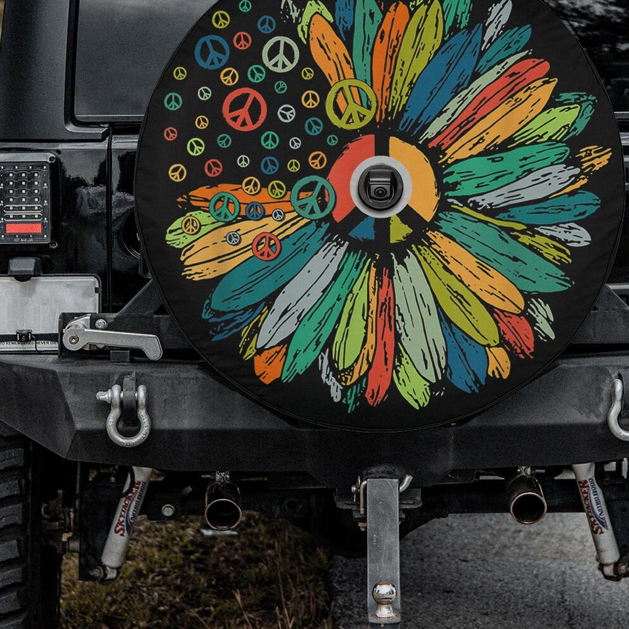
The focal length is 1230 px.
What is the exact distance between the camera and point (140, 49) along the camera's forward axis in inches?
109

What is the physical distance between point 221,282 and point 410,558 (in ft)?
6.82

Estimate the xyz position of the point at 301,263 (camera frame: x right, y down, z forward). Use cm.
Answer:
(-2, -9, 226)

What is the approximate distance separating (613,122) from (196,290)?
0.85 m

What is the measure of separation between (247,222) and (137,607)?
1.74 meters

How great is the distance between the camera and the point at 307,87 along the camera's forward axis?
223 cm

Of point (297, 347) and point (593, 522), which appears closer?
point (297, 347)

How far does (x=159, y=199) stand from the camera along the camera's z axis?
230cm

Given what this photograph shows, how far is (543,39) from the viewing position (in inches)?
88.7

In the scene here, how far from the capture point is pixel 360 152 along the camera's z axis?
7.36ft

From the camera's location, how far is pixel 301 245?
2.26 metres

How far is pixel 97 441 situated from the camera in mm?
2542

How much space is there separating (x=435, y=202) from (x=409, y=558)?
212cm

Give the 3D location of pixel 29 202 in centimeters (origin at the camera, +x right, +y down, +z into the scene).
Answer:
(-61, -24, 265)

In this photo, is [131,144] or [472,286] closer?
[472,286]

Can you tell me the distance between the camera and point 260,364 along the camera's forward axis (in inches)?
92.0

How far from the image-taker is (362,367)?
2312 millimetres

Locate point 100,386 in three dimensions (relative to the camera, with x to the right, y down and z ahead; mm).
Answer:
(-433, 146, 2519)

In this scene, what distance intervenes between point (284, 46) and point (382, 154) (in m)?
0.27

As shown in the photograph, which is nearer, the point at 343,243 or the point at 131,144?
the point at 343,243

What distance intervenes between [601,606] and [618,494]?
85cm
